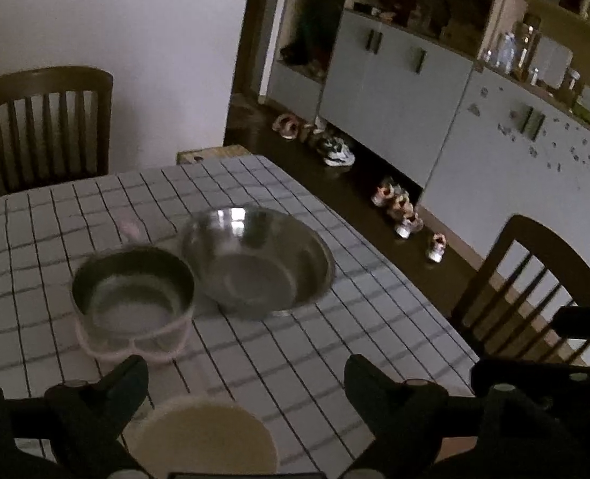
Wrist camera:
**Question:** For this image, is the camera closer to the spot at pixel (465, 369) or not, when compared with the spot at pixel (97, 331)?
Options: Yes | No
**Answer:** No

**Question:** For this image, is the camera closer to the spot at pixel (395, 0) or not, when compared with the spot at pixel (485, 428)?
Options: Yes | No
**Answer:** No

**Question:** For this image, is the camera closer to the spot at pixel (342, 177) or not, when compared with the spot at pixel (301, 332)?
Options: Yes | No
**Answer:** No

**Question:** Quick sanity check: the spot at pixel (90, 311) more than 8 in out from the camera?
Options: Yes | No
**Answer:** Yes

